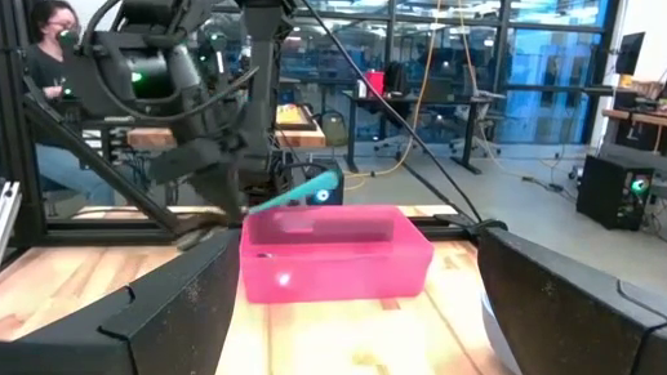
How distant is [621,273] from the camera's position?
2.426 m

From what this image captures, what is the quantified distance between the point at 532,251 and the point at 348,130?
444.7 cm

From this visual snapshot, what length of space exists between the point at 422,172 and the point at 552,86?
1965 millimetres

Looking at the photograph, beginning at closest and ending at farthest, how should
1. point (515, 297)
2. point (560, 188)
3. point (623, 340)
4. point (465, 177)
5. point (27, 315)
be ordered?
point (623, 340)
point (515, 297)
point (27, 315)
point (560, 188)
point (465, 177)

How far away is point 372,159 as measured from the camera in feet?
15.243

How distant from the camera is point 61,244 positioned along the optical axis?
661mm

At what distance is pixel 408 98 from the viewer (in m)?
3.852

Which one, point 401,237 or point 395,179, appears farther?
point 395,179

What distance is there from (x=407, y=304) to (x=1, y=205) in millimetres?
592

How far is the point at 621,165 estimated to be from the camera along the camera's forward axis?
10.033 feet

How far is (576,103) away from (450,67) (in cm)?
169.2

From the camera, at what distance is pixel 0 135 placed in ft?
1.958

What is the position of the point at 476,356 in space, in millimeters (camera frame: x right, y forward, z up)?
(155, 457, -183)

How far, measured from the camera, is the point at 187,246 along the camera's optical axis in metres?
0.676

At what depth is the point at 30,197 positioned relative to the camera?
63.0 centimetres

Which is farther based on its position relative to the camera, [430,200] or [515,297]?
[430,200]

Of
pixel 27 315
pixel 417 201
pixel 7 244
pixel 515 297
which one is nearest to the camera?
pixel 515 297

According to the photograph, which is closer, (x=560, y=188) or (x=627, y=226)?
(x=627, y=226)

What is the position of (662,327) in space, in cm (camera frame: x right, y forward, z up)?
(4.9, 6.2, -2.1)

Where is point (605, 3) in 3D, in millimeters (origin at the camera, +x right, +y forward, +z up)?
(3028, 4607, 2051)

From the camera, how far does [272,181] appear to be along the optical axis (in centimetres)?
65.8

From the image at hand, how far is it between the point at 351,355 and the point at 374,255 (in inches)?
5.14

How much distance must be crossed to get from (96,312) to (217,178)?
0.404 m
